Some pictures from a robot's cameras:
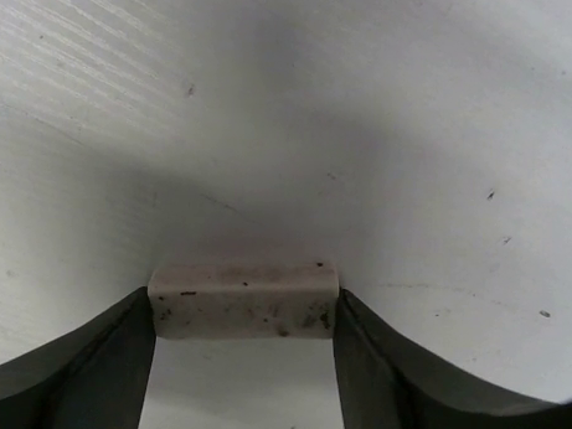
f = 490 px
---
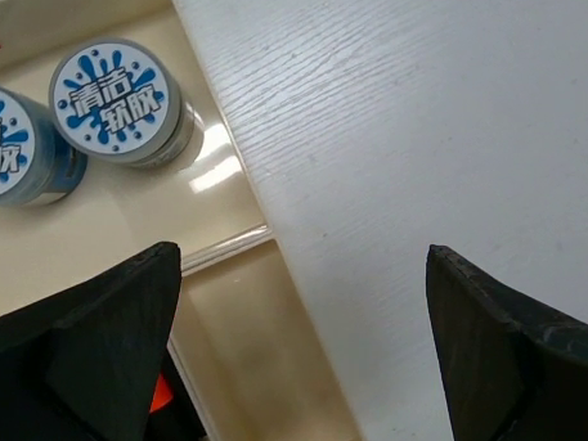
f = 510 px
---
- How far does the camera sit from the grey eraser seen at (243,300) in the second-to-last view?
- ~0.133m.
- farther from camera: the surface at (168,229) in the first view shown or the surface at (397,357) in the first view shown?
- The surface at (168,229) in the first view shown.
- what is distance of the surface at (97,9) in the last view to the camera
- ~0.299m.
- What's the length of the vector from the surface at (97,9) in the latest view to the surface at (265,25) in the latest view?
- ~0.105m.
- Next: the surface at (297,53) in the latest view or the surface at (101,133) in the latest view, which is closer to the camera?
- The surface at (101,133) in the latest view.
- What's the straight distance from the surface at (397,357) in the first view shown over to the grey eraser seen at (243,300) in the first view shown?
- ~0.054m.
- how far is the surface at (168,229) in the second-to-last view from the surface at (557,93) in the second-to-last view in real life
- ~0.102m.
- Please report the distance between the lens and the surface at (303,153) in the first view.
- ~0.122m.
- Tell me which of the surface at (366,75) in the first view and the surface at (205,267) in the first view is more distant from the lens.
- The surface at (205,267) in the first view.
